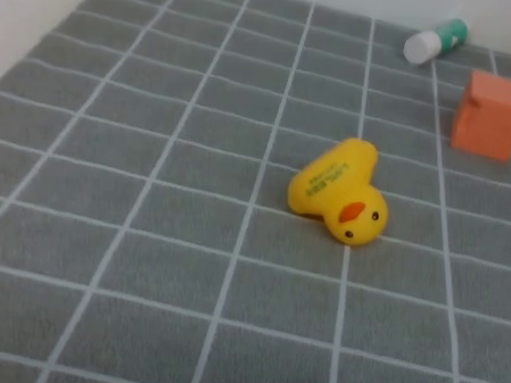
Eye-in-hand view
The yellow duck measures 1.6 in across.
